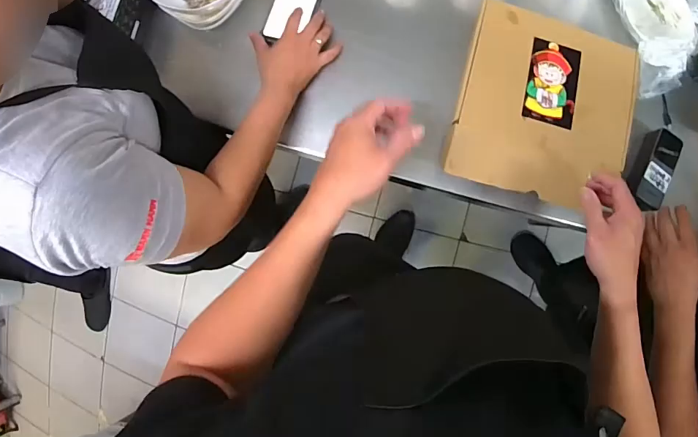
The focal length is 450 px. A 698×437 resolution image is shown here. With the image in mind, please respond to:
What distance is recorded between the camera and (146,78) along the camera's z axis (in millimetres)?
503

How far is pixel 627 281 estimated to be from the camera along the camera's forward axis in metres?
0.437

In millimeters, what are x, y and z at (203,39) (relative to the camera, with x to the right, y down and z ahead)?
(-260, -304, 715)

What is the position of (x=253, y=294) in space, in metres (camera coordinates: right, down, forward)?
(-0.093, 0.075, 0.428)

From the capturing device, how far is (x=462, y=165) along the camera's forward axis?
23.40 inches

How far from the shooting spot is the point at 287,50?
621 millimetres

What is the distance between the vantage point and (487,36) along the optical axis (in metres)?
0.582

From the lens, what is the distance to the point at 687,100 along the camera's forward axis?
2.063 feet

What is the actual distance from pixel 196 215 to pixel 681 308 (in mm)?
626

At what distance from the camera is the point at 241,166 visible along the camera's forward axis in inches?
21.64

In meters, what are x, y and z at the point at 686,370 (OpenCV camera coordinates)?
(0.433, 0.224, 0.447)

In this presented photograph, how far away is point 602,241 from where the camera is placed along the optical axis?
441 mm

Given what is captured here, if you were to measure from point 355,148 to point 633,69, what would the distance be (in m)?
0.470

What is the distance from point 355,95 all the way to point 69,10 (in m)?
0.447

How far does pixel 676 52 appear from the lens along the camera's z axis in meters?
0.573
